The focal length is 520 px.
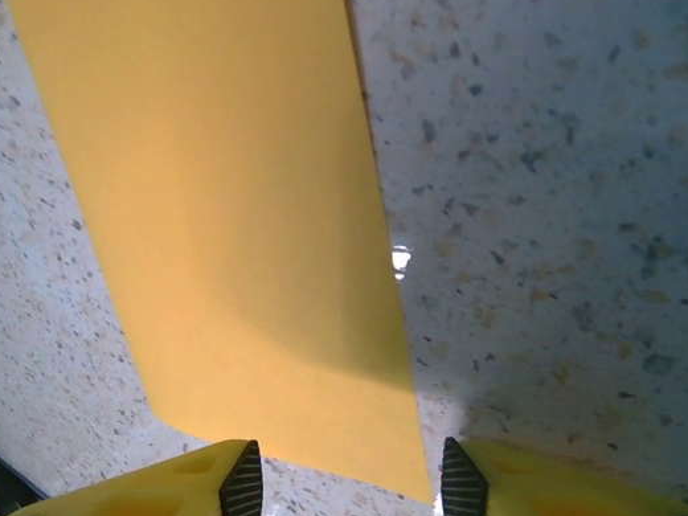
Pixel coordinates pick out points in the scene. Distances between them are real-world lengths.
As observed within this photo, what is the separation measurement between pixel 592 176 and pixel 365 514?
95 mm

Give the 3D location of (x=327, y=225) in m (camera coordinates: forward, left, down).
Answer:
(0.094, 0.003, -0.006)

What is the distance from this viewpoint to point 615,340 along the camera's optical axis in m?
0.071

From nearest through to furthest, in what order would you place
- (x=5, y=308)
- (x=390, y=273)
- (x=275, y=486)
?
1. (x=390, y=273)
2. (x=275, y=486)
3. (x=5, y=308)

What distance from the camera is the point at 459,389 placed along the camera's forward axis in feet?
0.296

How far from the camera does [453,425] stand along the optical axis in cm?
9.4

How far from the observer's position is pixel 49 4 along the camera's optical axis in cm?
11.7

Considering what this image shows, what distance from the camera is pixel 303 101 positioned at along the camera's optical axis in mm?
86

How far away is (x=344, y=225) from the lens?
0.299 ft

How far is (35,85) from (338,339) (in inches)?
4.09

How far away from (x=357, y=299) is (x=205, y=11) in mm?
58

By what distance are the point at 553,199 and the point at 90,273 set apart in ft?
0.453

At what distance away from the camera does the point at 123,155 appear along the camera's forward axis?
4.82 inches

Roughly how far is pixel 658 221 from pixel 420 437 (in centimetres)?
6.0

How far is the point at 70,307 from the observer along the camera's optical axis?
17.6 cm

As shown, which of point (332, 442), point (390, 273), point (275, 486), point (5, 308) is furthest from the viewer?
point (5, 308)

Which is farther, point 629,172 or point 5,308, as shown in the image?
point 5,308

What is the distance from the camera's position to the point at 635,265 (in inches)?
2.58

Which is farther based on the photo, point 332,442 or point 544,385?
point 332,442

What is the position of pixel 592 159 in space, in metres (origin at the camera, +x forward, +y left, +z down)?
(0.064, -0.031, -0.012)

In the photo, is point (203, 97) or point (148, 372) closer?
point (203, 97)

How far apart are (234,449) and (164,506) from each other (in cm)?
1.6

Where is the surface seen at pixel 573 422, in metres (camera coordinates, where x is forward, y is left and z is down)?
(0.079, -0.036, 0.026)
